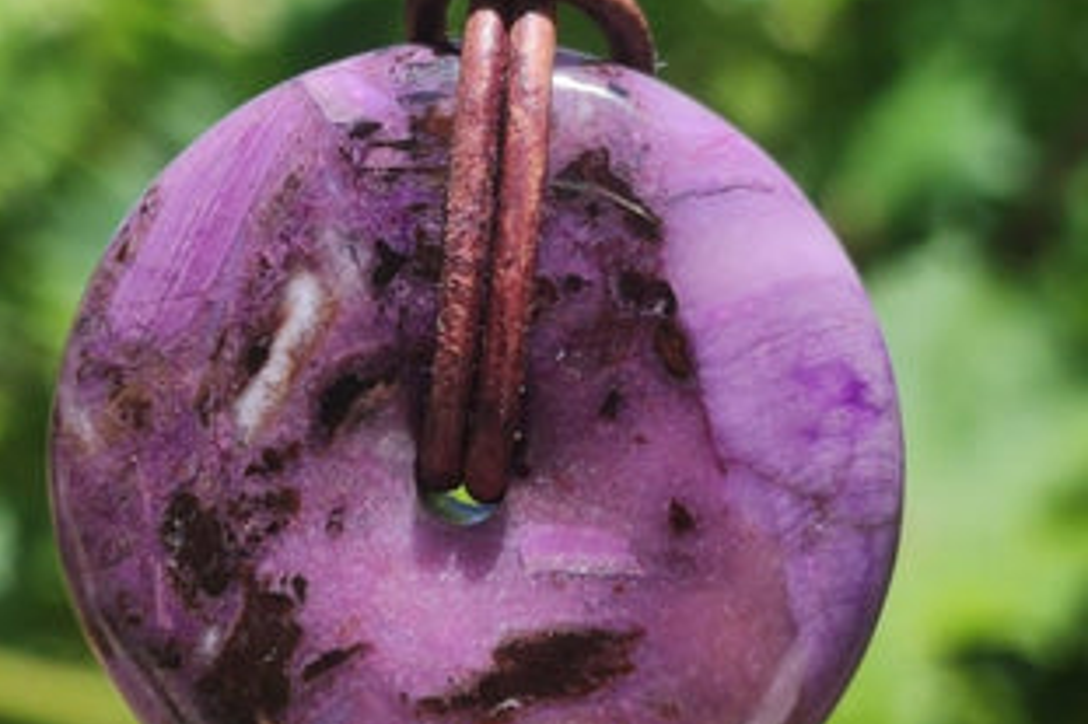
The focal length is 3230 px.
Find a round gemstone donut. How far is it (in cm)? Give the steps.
Pixel: (592, 536)
Opposite edges: (61, 410), (886, 557)
Size in the image = sqrt((886 - 61)**2 + (557 - 410)**2) = 838 px
Physical size ~ 3.8 cm
Distance from the camera = focal length * physical size / size in the image = 3230 * 3.8 / 838 = 14.6 cm
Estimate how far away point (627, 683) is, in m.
0.143
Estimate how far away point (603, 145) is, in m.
0.149
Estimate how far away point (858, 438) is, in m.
0.150
